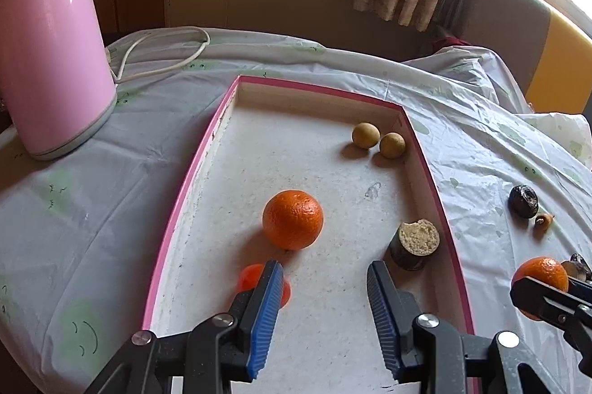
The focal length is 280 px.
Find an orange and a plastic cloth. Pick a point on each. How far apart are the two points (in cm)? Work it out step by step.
Orange: pixel (291, 216), depth ~ 16.5 cm
Plastic cloth: pixel (96, 252), depth ~ 15.1 cm
Difference in the image plane ~ 15.3 cm
Depth difference = 16.5 - 15.1 = 1.4 cm
Straight-line distance = sqrt(difference in the image plane**2 + depth difference**2) = sqrt(15.3**2 + 1.4**2) = 15.4 cm
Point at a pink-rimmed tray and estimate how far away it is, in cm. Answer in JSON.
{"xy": [274, 134], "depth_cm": 26.0}
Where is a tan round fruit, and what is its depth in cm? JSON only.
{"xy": [392, 147], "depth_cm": 26.4}
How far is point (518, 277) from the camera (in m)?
0.132
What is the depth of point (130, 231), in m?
0.170
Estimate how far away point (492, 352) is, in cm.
6.1
